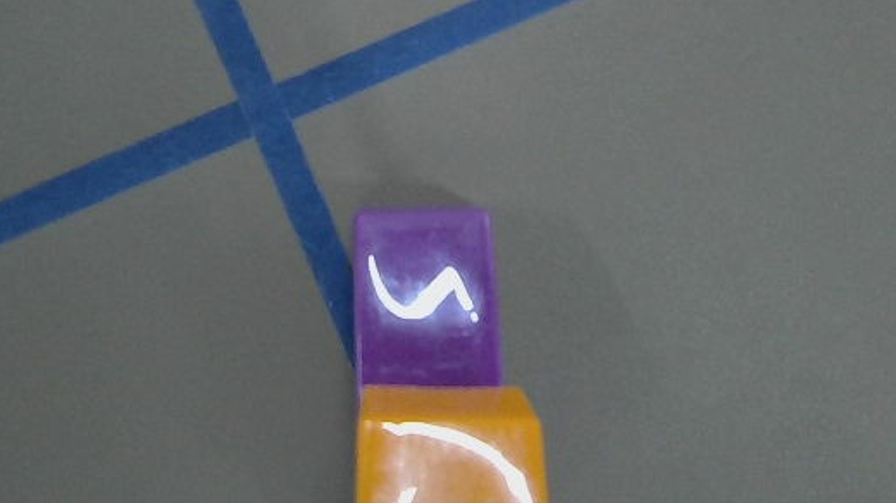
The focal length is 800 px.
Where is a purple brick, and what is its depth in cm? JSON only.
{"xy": [424, 276], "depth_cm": 17.9}
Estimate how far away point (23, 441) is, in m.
0.199
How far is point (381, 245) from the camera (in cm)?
17.9
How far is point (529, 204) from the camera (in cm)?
20.1
